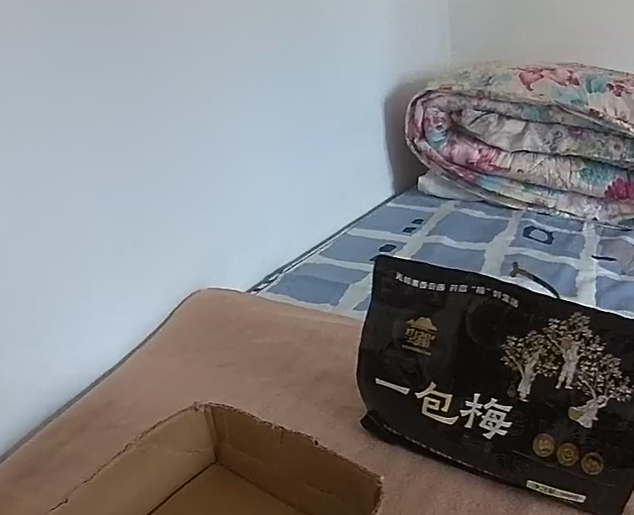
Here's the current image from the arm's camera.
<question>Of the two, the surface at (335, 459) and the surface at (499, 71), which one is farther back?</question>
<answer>The surface at (499, 71)</answer>
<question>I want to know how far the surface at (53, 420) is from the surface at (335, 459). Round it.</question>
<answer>31 cm</answer>
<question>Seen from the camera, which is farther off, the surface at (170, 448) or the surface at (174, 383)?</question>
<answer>The surface at (174, 383)</answer>
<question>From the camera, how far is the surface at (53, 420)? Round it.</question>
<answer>45 cm</answer>
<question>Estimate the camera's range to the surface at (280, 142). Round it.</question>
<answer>78 cm</answer>
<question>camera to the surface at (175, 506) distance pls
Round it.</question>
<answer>34 cm</answer>
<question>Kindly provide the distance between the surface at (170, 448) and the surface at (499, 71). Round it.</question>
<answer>95 cm</answer>
